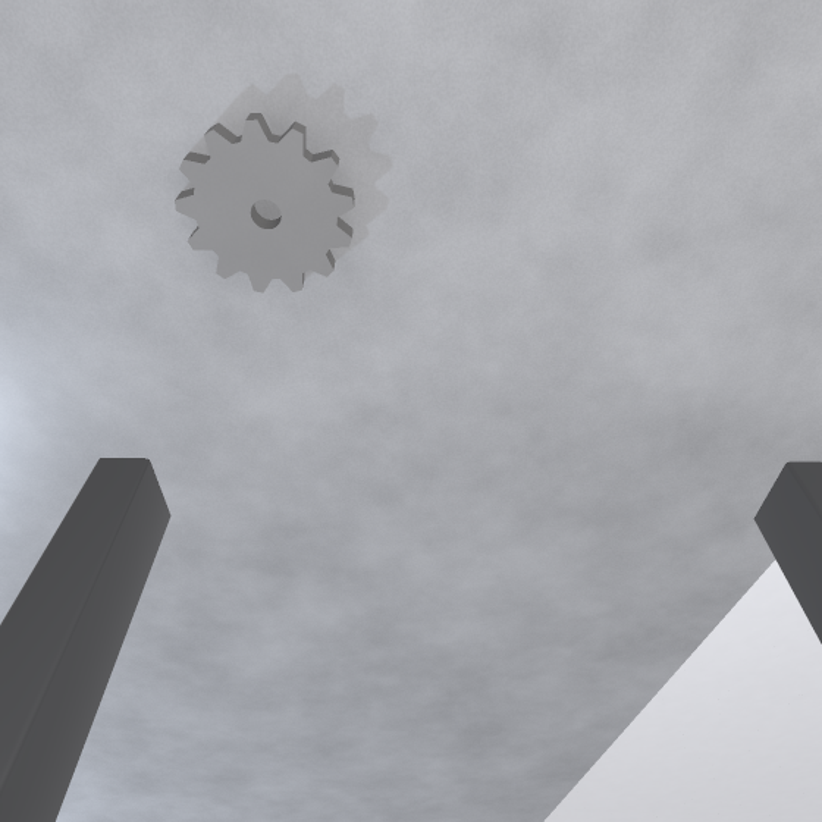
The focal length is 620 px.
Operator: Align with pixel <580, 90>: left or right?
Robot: Right
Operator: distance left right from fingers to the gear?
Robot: 50 millimeters left
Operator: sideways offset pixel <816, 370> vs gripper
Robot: 157 millimeters right
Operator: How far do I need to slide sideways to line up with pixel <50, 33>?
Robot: 108 millimeters left
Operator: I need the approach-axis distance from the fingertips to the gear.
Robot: Approx. 119 millimeters
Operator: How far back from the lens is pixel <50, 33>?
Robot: Approx. 169 millimeters
